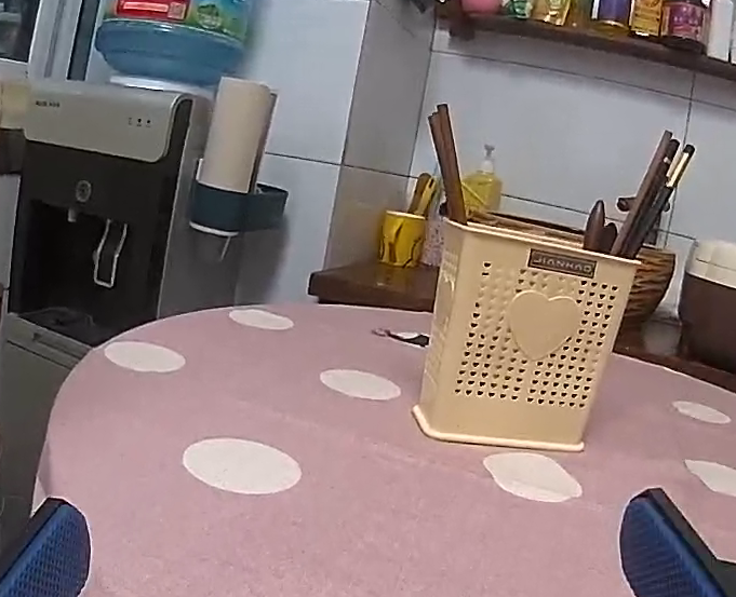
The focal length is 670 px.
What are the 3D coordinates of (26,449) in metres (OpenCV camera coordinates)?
(-0.618, 0.273, 1.064)

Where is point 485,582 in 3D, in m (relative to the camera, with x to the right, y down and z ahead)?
(0.058, 0.138, 0.298)

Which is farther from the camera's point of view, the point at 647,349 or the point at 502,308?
the point at 647,349

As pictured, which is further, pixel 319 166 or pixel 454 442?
pixel 319 166

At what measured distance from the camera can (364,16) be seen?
1071 mm

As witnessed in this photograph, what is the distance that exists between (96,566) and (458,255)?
303 mm

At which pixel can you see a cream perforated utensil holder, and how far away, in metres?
(517,331), 0.460 metres

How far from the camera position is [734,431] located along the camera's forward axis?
603 millimetres

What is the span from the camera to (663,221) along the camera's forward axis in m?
1.316

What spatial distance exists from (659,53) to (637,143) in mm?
205

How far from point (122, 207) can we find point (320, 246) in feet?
1.175

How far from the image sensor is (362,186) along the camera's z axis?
48.46 inches

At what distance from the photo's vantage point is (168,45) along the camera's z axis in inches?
37.75

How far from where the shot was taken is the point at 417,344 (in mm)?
734

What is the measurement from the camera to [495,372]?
46.8cm

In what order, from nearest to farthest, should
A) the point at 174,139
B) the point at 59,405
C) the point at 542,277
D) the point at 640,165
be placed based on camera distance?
the point at 59,405 → the point at 542,277 → the point at 174,139 → the point at 640,165

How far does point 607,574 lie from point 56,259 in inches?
39.31

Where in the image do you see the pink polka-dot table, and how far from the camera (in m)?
[353, 557], 0.304 m

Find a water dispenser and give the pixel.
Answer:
(109, 213)

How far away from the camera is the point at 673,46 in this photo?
3.836 ft
